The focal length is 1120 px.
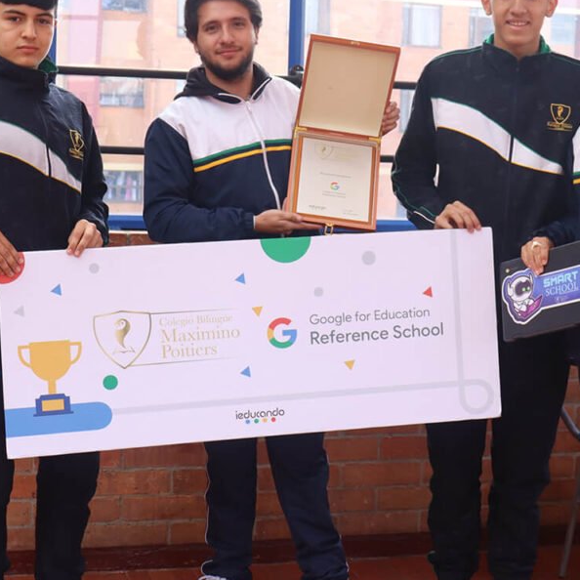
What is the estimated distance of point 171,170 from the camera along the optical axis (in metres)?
3.28

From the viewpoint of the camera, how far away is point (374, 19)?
4.25 metres

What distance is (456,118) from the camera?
338 centimetres

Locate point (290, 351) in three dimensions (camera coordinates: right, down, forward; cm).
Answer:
(0, 18, 332)

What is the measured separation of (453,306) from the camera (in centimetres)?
337

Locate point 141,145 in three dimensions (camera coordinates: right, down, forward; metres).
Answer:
(-0.55, -0.54, 4.19)

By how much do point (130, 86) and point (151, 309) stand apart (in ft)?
4.03

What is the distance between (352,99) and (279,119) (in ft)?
0.86

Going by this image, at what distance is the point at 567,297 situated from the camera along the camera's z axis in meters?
3.06

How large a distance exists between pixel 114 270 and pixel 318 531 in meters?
1.03

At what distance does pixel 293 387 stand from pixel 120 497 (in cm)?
108

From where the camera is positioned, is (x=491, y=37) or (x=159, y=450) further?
(x=159, y=450)

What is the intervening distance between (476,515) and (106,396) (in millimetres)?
1241

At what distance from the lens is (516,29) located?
3.27m

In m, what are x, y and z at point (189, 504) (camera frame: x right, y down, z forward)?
(-0.36, 0.77, 4.13)

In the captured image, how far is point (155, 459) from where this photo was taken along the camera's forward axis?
4.10 meters

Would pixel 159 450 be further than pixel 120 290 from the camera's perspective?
Yes

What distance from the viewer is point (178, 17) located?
4140 mm

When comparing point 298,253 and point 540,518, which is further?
point 540,518

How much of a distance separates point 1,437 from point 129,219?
1.18 meters

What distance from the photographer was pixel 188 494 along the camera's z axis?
13.5ft
